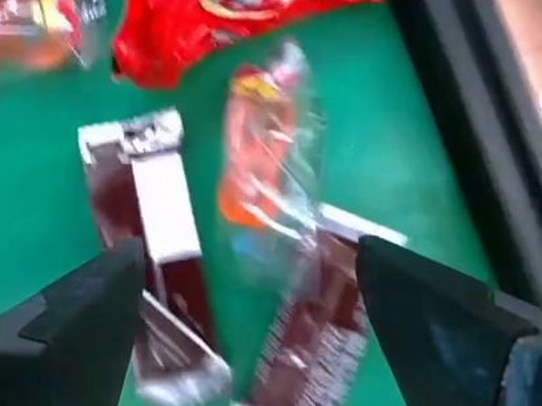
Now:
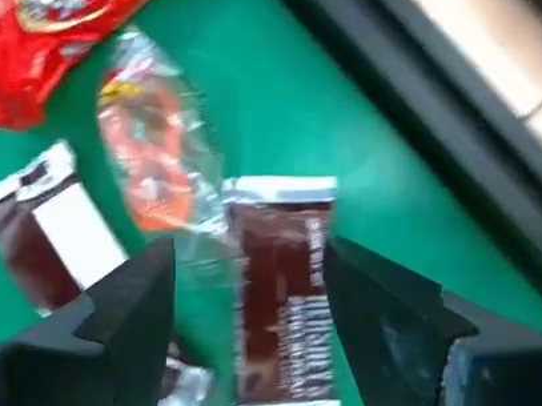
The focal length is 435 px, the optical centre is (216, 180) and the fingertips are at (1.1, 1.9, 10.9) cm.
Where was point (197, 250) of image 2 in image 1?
[270, 254]
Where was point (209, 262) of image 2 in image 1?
[278, 266]
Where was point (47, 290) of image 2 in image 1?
[116, 235]
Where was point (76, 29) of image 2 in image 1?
[237, 22]
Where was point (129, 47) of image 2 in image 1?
[280, 55]
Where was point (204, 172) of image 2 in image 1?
[302, 188]
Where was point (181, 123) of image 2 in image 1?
[293, 137]
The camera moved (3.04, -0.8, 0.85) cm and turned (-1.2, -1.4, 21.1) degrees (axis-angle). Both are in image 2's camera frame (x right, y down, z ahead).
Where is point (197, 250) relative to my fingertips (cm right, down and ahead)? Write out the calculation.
Match in image 1: (270, 254)
Lens distortion: small
Without the rotation = (270, 254) rotated by (1.2, 1.4, -21.1) degrees = (302, 219)
Parallax in x = 302 − 197 = 105 px
Pixels from centre = 302 − 216 = 86 px
Depth = (focal length × move right − pixels from centre × move ahead) / parallax = (435 × 3.04 − 86 × 0.85) / 105 = (1322.4 − 73.1) / 105 = 1249.3 / 105 = 11.9 cm
Right of the camera = (x − centre x) × depth / focal length = (197 − 216) × 11.9 / 435 = -0.5 cm
Down from the camera = (y − centre y) × depth / focal length = (250 − 180) × 11.9 / 435 = 1.9 cm
From the fingertips = (right, down, depth) − fingertips = (-0.5, 1.9, 11.9) − (1.1, 1.9, 10.9) = (-1.6, 0.0, 1.0) cm
Would the fingertips close on that exact spot? maybe
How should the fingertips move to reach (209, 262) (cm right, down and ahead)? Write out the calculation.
Match in image 1: (278, 266)
Lens distortion: small
Without the rotation = (278, 266) rotated by (1.2, 1.4, -21.1) degrees = (314, 227)
Parallax in x = 314 − 209 = 105 px
Pixels from centre = 314 − 216 = 98 px
Depth = (focal length × move right − pixels from centre × move ahead) / parallax = (435 × 3.04 − 98 × 0.85) / 105 = (1322.4 − 83.3) / 105 = 1239.1 / 105 = 11.8 cm
Right of the camera = (x − centre x) × depth / focal length = (209 − 216) × 11.8 / 435 = -0.2 cm
Down from the camera = (y − centre y) × depth / focal length = (262 − 180) × 11.8 / 435 = 2.2 cm
From the fingertips = (right, down, depth) − fingertips = (-0.2, 2.2, 11.8) − (1.1, 1.9, 10.9) = (-1.3, 0.3, 0.9) cm
Would the fingertips close on that exact spot? maybe
